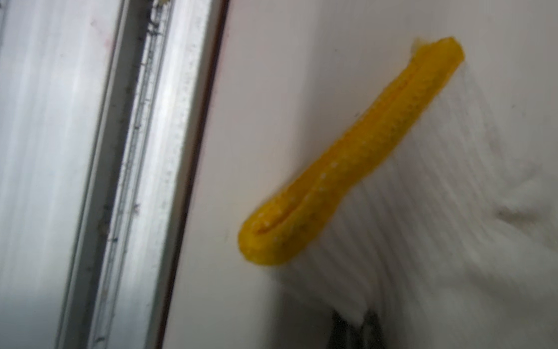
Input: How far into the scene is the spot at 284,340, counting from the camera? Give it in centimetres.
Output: 10.0 centimetres
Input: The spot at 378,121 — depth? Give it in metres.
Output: 0.088 metres
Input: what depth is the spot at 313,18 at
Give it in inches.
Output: 3.4 inches
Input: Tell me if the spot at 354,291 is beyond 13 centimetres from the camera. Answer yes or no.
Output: No
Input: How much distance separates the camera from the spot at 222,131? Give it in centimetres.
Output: 9.0 centimetres
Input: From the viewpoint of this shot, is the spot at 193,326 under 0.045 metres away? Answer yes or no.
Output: No
